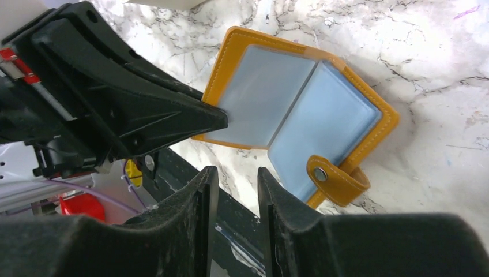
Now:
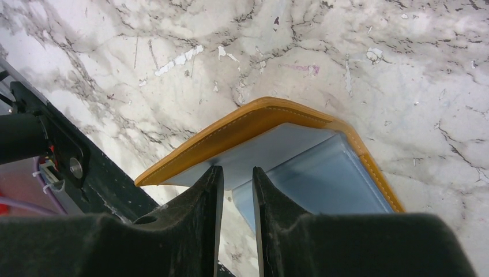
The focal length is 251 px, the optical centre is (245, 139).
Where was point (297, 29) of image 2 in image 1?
[280, 18]
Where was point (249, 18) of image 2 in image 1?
[251, 20]
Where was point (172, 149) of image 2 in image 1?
hidden
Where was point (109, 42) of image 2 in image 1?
[167, 62]
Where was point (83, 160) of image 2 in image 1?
[154, 156]
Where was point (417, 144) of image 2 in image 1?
[370, 75]
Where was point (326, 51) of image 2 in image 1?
[300, 28]
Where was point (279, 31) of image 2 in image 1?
[270, 23]
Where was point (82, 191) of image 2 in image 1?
[154, 182]
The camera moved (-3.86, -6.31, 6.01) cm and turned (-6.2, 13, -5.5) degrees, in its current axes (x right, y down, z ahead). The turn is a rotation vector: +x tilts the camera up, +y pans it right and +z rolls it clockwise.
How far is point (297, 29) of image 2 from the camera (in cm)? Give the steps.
In image 1: (280, 18)
Lens distortion: small
Without the rotation = (280, 18) rotated by (6.2, -13, 5.5) degrees = (237, -14)
Parallax in x = 237 - 297 = -60 px
Pixels from centre = 237 - 245 = -8 px
Depth = (focal length * move right - pixels from centre * move ahead) / parallax = (251 * (-3.86) - (-8) * 6.01) / (-60) = (-968.86 - (-48.08)) / (-60) = -920.78 / (-60) = 15.3 cm
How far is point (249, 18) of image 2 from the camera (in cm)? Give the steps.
In image 1: (251, 20)
Lens distortion: small
Without the rotation = (251, 20) rotated by (6.2, -13, 5.5) degrees = (206, -19)
Parallax in x = 206 - 249 = -43 px
Pixels from centre = 206 - 245 = -39 px
Depth = (focal length * move right - pixels from centre * move ahead) / parallax = (251 * (-3.86) - (-39) * 6.01) / (-43) = (-968.86 - (-234.39)) / (-43) = -734.47 / (-43) = 17.1 cm
